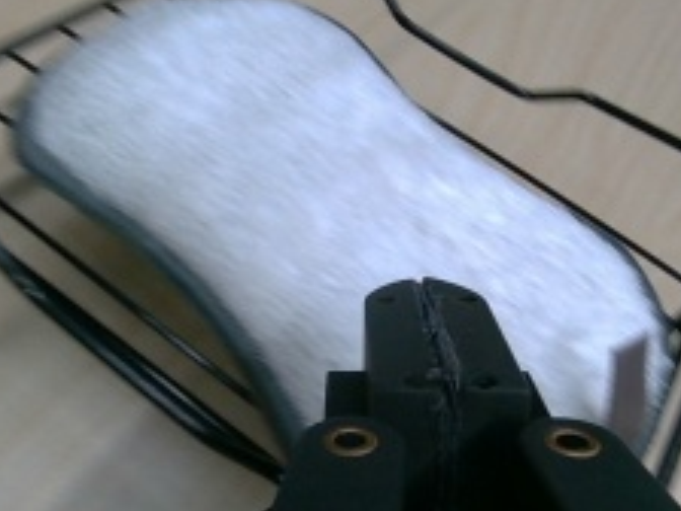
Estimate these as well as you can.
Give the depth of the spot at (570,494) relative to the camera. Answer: Approx. 61 millimeters
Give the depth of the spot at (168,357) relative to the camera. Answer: Approx. 175 millimeters
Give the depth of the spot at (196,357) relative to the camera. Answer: Approx. 174 millimeters
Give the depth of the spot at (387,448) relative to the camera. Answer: Approx. 68 millimeters
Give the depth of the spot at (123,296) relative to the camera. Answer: Approx. 181 millimeters
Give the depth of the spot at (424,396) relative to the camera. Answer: Approx. 79 millimeters
